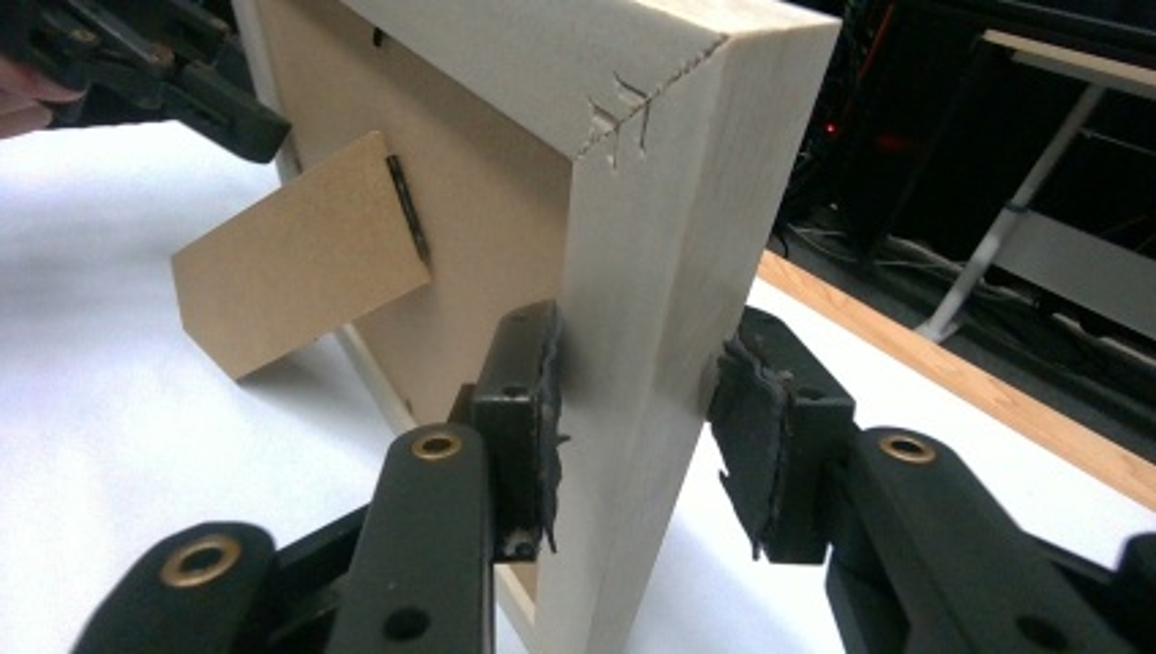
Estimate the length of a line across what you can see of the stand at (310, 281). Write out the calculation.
Real size ≈ 5.7 cm
Endpoints: (267, 197), (334, 328)
Apparent size = √((334 - 267)² + (328 - 197)²) = 147 px
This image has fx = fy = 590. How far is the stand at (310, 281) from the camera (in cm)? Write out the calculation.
Depth = focal length · real size / apparent size = 590 · 5.7 / 147 = 22.9 cm
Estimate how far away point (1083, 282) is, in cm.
134.9
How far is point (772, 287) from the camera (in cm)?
42.3
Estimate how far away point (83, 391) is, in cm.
25.4
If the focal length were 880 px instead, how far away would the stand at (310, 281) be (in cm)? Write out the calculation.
Depth = focal length · real size / apparent size = 880 · 5.7 / 147 = 34.1 cm
